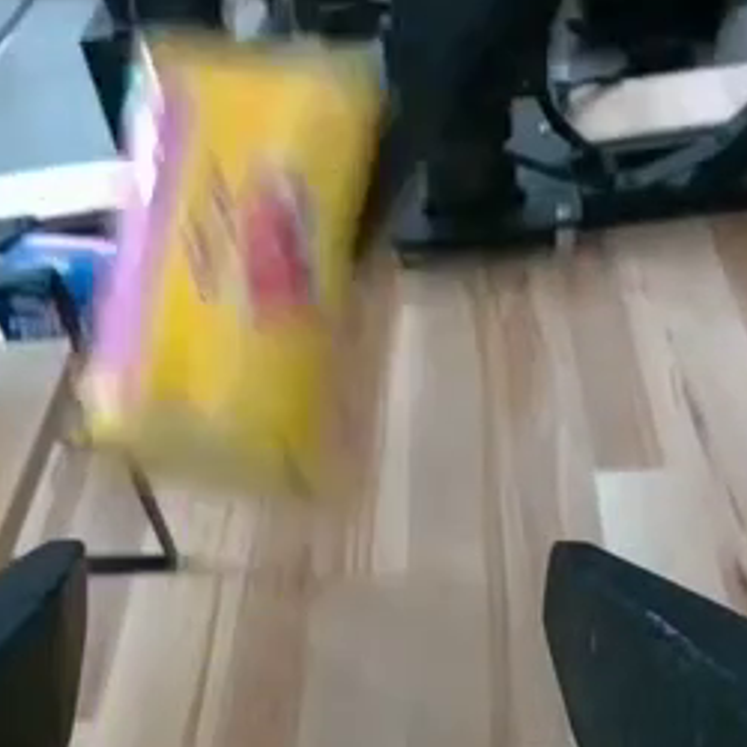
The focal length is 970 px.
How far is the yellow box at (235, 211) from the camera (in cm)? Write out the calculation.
Real size ≈ 7.2 cm
Edges: (201, 476), (256, 49)
Size in pixels = √((256 − 201)² + (476 − 49)²) = 431 px
Distance from the camera = focal length × real size ÷ size in pixels = 970 × 7.2 ÷ 431 = 16.2 cm
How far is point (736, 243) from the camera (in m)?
0.561
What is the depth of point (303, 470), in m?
0.152
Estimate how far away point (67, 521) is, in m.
0.524
